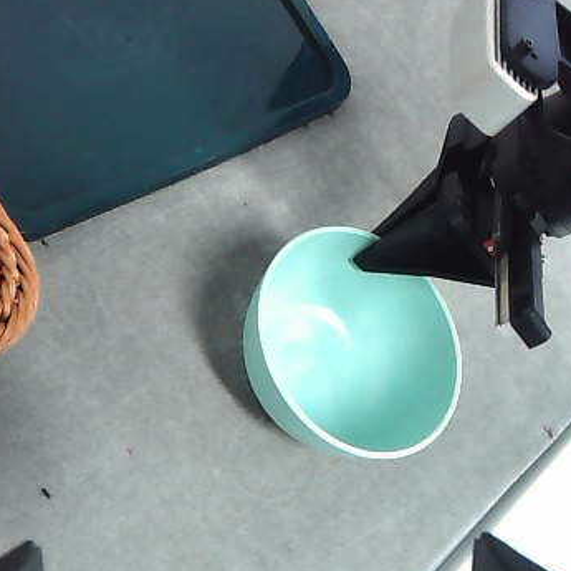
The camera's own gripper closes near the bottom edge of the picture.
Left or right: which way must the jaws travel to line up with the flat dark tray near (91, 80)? left
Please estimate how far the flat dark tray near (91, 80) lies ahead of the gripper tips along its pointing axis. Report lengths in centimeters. approximately 32.8 centimeters
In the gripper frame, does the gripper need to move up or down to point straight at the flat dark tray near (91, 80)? up
